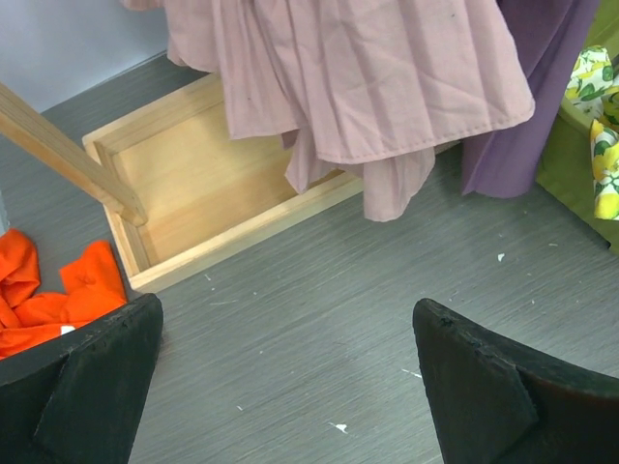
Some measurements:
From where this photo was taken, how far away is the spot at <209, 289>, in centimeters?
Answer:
About 54.2 cm
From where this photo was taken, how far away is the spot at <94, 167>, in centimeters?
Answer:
About 47.0 cm
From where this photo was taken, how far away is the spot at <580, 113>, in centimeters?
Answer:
About 38.7 cm
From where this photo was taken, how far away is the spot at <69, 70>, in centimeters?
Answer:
About 61.9 cm
